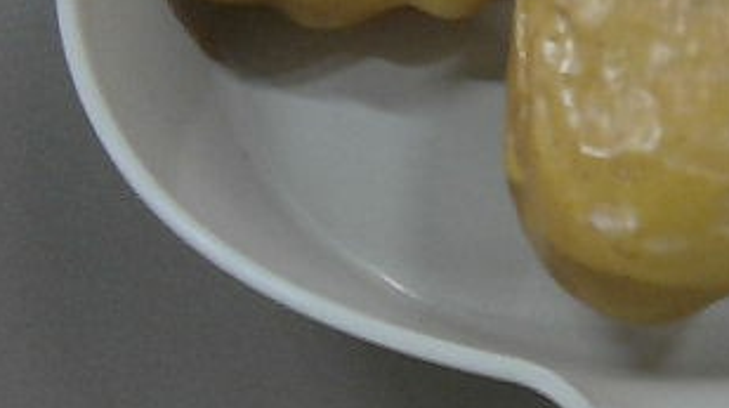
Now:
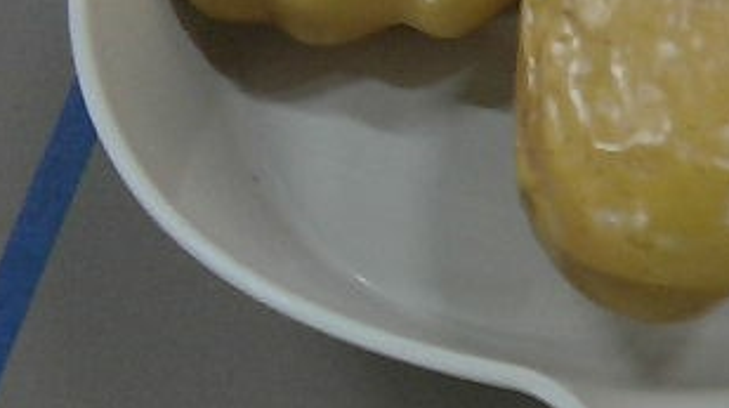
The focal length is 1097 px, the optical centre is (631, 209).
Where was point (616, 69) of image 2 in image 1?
moved
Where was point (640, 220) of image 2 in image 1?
moved
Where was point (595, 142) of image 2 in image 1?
moved
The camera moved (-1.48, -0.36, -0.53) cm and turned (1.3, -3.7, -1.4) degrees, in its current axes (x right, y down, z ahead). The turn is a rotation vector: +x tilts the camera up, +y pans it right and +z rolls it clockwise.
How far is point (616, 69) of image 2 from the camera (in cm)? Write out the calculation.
Match in image 1: it moved, so can't triangulate
Estimated depth ≈ 18.3 cm
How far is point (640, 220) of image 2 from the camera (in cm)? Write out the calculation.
Match in image 1: it moved, so can't triangulate
Estimated depth ≈ 18.1 cm
